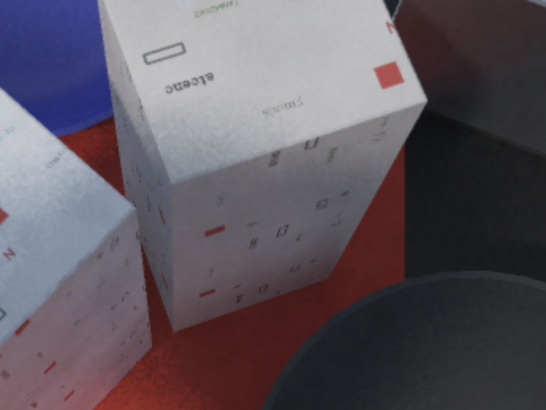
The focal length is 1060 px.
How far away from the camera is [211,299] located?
0.428 metres

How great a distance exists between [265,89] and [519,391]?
225mm

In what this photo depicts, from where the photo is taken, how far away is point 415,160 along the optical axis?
19.64 inches

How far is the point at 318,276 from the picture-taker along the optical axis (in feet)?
1.521

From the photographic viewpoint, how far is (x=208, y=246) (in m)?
0.349

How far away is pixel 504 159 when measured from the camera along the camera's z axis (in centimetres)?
50.3

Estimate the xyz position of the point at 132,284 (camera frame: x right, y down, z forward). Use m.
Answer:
(-0.045, 0.025, 0.336)

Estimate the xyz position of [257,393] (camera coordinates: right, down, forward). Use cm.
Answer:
(-0.7, 8.2, 45.8)

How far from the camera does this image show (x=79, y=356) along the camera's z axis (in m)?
0.349

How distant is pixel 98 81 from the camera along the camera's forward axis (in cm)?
48.6

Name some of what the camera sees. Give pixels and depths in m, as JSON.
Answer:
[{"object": "box", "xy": [254, 106], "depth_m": 0.286}]

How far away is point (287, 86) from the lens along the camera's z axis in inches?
11.38
